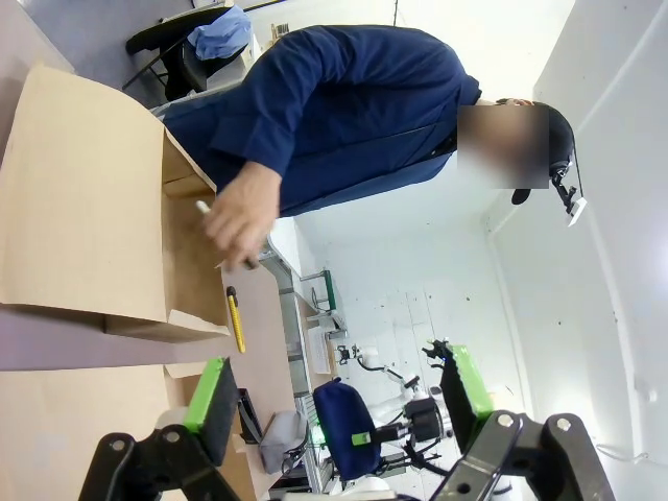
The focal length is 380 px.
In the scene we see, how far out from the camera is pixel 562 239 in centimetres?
241.5

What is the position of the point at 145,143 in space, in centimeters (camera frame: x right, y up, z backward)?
(-20.6, 12.3, -36.8)

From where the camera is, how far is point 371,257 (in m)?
3.788

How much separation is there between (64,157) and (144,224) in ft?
0.370

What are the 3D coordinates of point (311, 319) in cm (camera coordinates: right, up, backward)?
(-13.1, -37.6, -220.5)

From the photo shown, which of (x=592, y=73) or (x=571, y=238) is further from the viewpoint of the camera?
(x=571, y=238)

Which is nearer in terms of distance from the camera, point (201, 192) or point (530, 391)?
point (201, 192)

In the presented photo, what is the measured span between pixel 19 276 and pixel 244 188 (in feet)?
1.095

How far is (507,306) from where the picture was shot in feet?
11.197

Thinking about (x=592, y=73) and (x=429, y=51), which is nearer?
(x=429, y=51)

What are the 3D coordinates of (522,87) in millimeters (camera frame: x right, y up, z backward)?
(1427, 1277, -2421)

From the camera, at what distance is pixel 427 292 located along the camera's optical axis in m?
3.587

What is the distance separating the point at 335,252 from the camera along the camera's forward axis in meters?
3.845

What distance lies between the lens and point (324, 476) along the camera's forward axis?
182.4 cm

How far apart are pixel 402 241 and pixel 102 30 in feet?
10.543

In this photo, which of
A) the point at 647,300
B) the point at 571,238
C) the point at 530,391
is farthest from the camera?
the point at 530,391

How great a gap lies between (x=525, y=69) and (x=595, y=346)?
1.989 meters

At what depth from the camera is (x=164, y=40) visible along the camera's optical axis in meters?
1.425

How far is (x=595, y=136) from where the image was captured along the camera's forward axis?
5.999 feet

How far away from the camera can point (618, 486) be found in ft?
5.372

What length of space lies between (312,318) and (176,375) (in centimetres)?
189.2

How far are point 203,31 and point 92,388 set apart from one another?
1582mm

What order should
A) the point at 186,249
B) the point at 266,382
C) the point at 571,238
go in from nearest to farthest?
the point at 186,249 → the point at 266,382 → the point at 571,238
